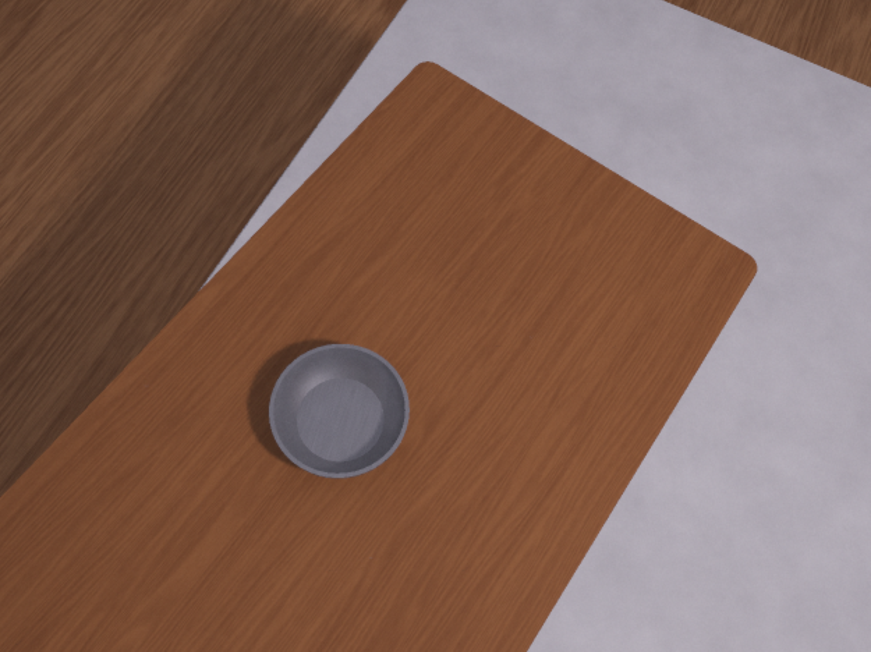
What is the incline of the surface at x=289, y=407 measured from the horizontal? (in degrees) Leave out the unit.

49

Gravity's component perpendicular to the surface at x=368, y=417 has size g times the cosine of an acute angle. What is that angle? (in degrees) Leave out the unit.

0

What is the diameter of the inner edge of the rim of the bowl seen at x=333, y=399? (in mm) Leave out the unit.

101

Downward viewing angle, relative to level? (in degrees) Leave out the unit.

66

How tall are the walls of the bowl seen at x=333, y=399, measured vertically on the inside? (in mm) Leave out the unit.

28

